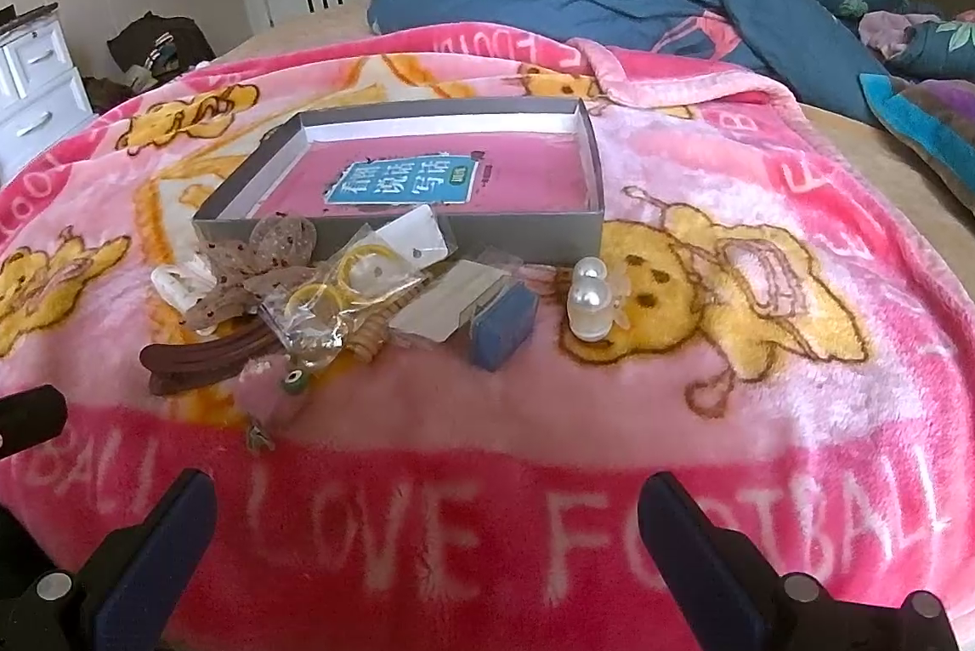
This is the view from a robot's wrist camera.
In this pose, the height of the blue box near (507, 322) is 2.4 cm.
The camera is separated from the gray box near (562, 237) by 32.1 cm.
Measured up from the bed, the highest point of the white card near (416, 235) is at 3.5 cm.
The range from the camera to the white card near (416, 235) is 31.0 cm.
